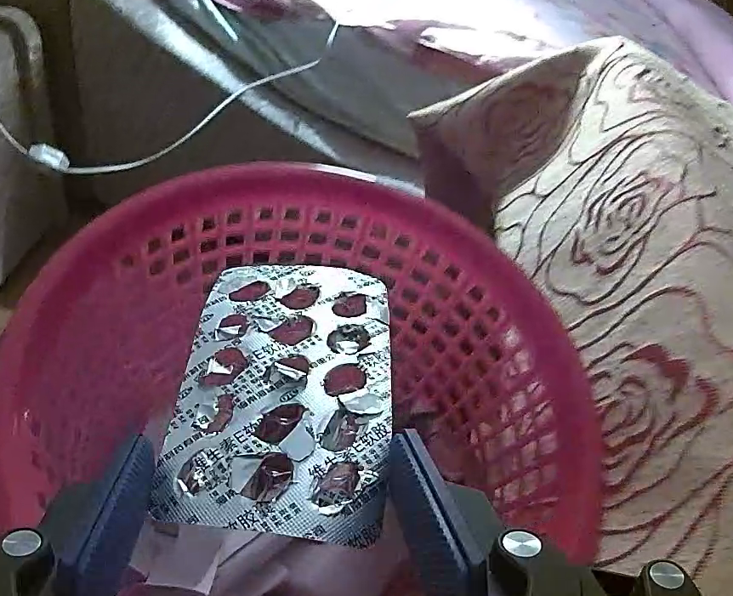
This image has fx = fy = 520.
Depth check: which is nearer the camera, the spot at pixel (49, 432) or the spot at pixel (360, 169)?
The spot at pixel (49, 432)
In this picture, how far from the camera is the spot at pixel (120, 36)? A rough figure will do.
Approx. 0.59 m
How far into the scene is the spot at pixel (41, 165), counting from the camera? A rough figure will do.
Approx. 0.58 m
